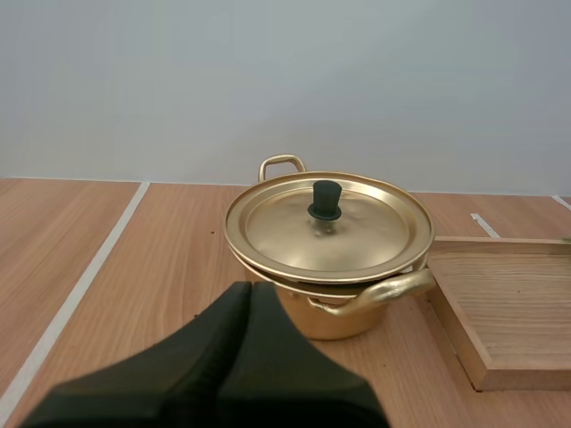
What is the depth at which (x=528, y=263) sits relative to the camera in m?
0.367

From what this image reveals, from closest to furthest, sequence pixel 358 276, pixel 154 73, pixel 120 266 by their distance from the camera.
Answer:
pixel 358 276 → pixel 120 266 → pixel 154 73

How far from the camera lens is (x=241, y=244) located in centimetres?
25.8

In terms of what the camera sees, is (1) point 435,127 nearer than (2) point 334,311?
No

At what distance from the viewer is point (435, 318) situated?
30.3cm

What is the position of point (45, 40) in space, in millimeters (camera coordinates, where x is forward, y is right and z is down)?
(381, -272, -191)

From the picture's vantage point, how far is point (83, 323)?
0.273m

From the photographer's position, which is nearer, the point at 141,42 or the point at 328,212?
the point at 328,212

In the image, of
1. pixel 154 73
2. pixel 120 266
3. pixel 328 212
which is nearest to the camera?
pixel 328 212

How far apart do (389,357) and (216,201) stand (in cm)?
28.5

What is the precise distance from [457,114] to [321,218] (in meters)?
0.296

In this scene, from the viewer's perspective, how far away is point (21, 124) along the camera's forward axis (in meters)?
0.429

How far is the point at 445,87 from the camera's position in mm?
434

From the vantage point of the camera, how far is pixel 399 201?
12.62 inches

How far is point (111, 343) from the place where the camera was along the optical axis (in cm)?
26.0

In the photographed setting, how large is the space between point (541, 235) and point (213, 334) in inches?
19.16

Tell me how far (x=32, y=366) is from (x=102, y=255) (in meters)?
0.124

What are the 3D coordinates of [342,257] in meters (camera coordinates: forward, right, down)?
(0.248, 0.036, 0.032)

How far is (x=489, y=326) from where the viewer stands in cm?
28.8

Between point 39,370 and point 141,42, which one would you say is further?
point 141,42

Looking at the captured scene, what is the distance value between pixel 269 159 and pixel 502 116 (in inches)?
12.99

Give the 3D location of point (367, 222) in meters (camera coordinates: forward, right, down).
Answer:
(0.289, 0.063, 0.008)

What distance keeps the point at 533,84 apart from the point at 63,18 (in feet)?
1.840
